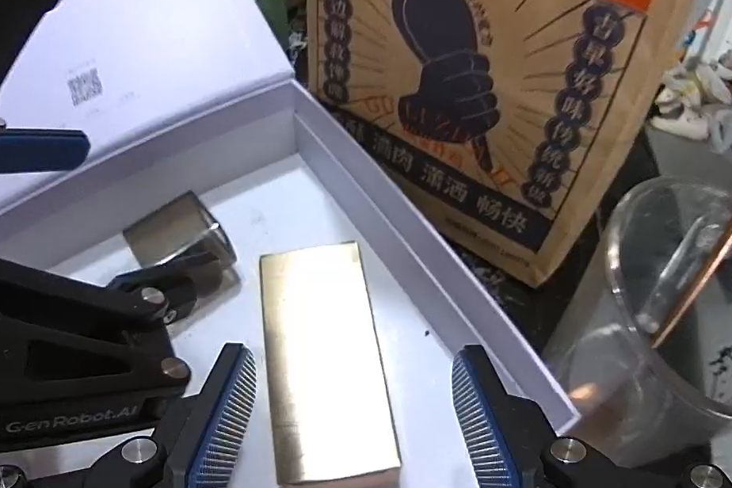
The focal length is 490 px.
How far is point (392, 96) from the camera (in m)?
0.23
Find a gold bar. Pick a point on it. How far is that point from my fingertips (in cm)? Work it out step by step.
Where the fingertips would meet: pixel (358, 360), depth ≈ 12.9 cm
Gold bar: pixel (325, 376), depth ≈ 17.6 cm
Ahead = object depth - fingertip depth = 17.6 - 12.9 = 4.7 cm
Right of the fingertips ≈ -1.2 cm
Down from the fingertips ≈ 2.0 cm
Total distance = sqrt(ahead^2 + right^2 + down^2) = sqrt(4.7^2 + (-1.2)^2 + 2.0^2) = 5.2 cm
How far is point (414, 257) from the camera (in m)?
0.21
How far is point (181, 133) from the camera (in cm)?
24.7
